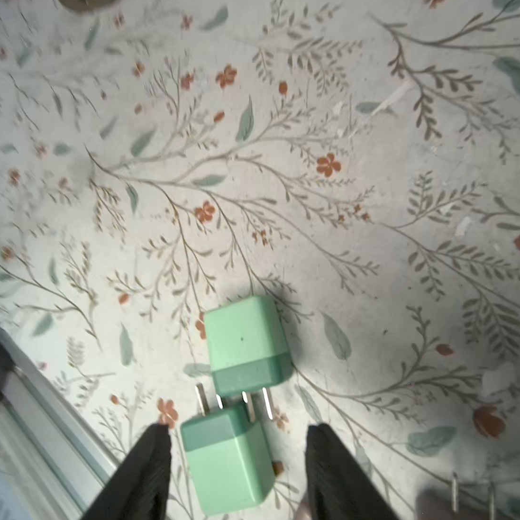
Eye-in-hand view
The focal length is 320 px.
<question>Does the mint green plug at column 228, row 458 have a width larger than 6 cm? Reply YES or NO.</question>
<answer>NO</answer>
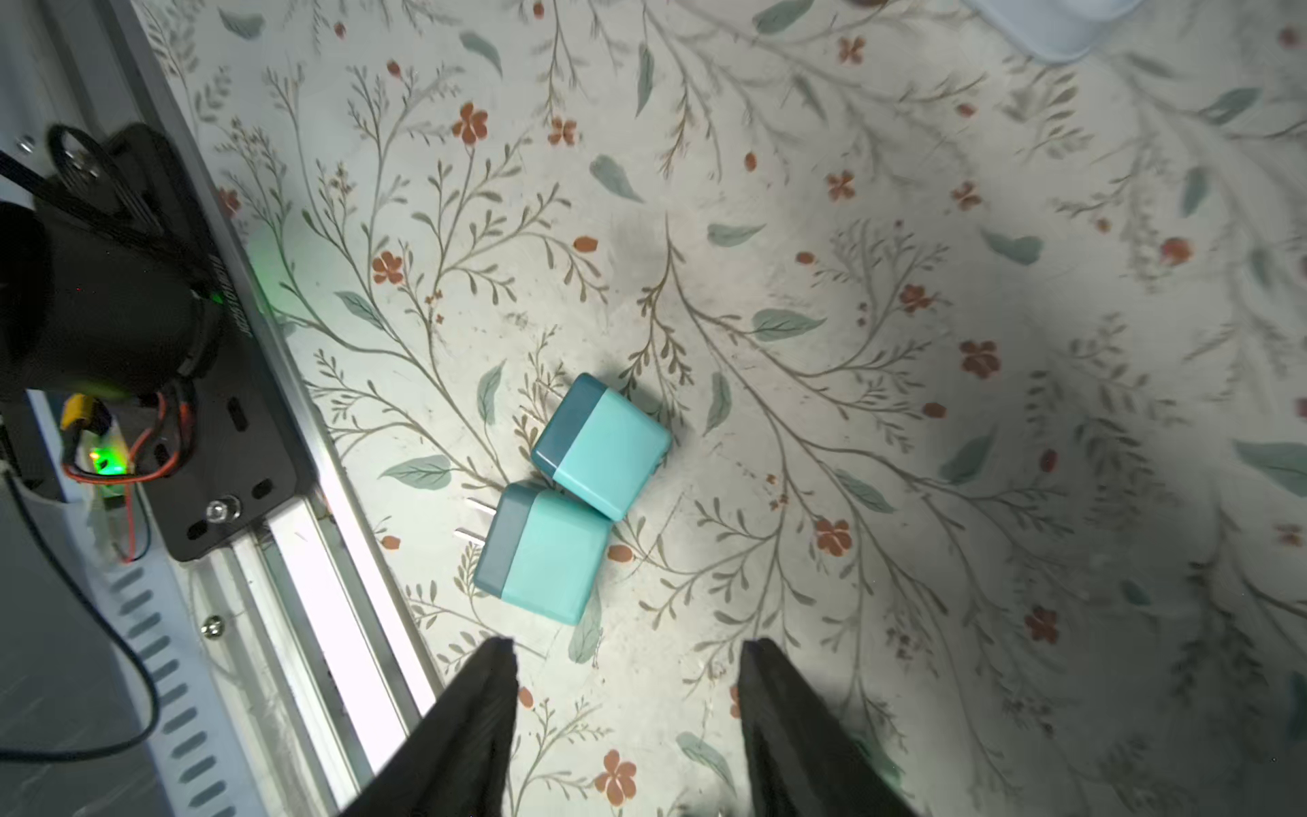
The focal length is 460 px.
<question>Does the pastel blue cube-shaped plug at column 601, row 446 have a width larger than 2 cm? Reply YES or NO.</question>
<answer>YES</answer>
